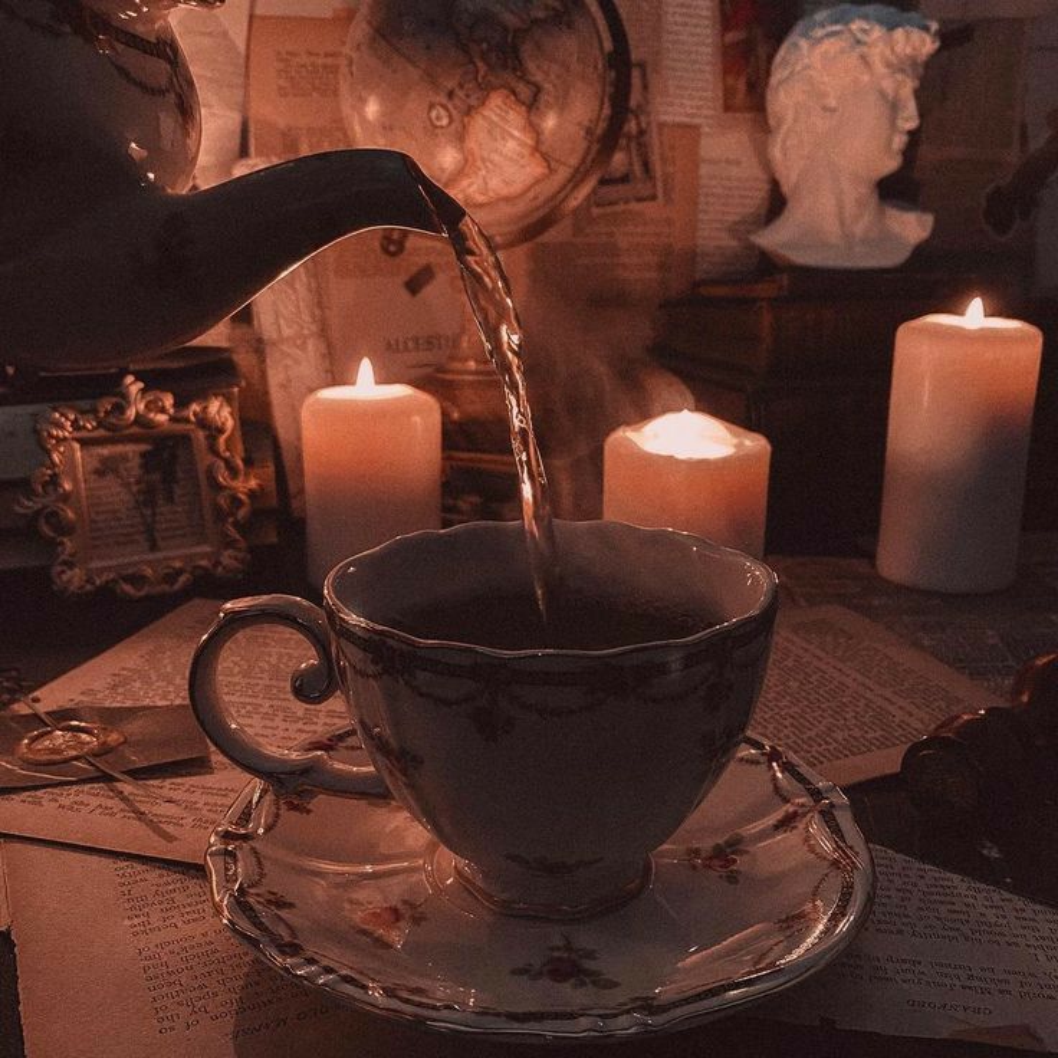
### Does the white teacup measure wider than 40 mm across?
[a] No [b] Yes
[b]

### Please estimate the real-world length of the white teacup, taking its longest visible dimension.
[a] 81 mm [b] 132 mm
[b]

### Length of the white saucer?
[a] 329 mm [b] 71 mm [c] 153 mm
[c]

